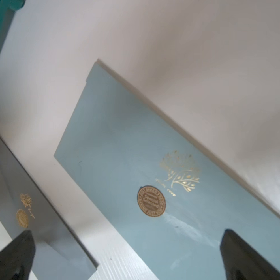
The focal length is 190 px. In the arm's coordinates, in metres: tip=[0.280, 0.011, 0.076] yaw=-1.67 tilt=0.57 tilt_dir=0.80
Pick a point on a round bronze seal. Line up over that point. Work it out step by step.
Round bronze seal: at (151, 201)
Going straight down, the gripper lands at: (164, 190)
Offset right in the image ≈ -0.012 m
Offset up in the image ≈ -0.013 m
Image right, in the arm's axes = (cos(yaw), sin(yaw)) = (cos(-1.67), sin(-1.67)) = (-0.099, -0.995)
Image up, in the arm's axes = (-sin(yaw), cos(yaw)) = (0.995, -0.099)
Move = offset right × image right + offset up × image up = -0.012 × (-0.099, -0.995) + (-0.013) × (0.995, -0.099) = (-0.012, 0.013) m
New position = tip + move = (0.280, 0.011) + (-0.012, 0.013) = (0.268, 0.024) m
Distance to move = √((-0.012)² + 0.013²) = 0.018 m
Lined up before the move (within 0.02 m)? 0.018 < 0.02, so yes
